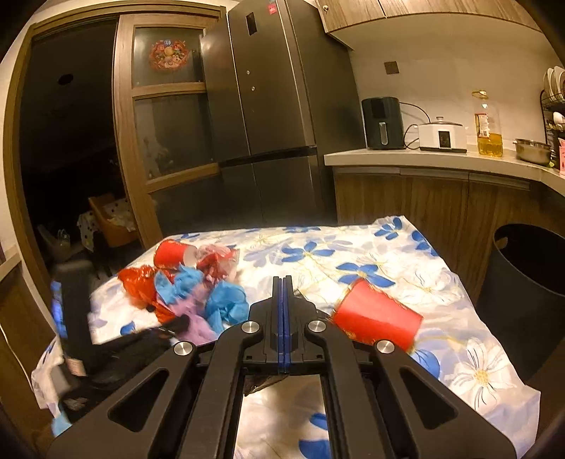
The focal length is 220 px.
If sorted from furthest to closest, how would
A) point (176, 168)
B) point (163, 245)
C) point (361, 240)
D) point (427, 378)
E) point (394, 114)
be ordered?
point (176, 168) > point (394, 114) > point (361, 240) > point (163, 245) > point (427, 378)

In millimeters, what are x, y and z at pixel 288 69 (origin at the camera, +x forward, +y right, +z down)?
(745, 31, -687)

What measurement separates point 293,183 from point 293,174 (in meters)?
0.040

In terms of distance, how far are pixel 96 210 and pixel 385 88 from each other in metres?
2.384

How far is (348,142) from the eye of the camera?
110.7 centimetres

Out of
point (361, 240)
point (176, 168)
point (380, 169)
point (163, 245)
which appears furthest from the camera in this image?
point (176, 168)

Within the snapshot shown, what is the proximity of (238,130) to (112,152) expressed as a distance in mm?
2136

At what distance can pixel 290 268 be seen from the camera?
37.4 cm

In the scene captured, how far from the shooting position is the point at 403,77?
0.935 metres

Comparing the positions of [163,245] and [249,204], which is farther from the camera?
[249,204]

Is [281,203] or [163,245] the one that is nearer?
[163,245]

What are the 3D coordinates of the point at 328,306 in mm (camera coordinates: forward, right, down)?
(266, 62, 98)

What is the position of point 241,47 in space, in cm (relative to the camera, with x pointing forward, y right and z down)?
(82.6, -20.6, -95.8)

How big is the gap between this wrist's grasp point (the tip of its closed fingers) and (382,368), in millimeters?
80

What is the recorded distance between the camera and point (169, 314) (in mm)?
270

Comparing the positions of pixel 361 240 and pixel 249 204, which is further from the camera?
pixel 249 204

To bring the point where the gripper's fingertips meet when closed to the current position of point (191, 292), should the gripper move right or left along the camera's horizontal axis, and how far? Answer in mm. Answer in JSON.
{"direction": "left", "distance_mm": 118}

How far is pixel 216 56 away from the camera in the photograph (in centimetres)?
96.8

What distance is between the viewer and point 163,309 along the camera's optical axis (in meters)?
0.275

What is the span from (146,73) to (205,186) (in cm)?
90.1

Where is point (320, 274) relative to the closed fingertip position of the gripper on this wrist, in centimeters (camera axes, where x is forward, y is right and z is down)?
(21.0, 6.1, 3.3)

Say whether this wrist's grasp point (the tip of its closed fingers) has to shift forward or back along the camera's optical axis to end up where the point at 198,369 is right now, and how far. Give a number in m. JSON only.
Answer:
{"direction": "back", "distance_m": 0.065}

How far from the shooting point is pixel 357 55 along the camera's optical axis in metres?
1.047

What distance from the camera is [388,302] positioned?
187 millimetres

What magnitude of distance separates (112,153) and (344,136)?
2670mm

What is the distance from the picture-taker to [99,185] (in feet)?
6.697

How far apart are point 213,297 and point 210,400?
0.735 feet
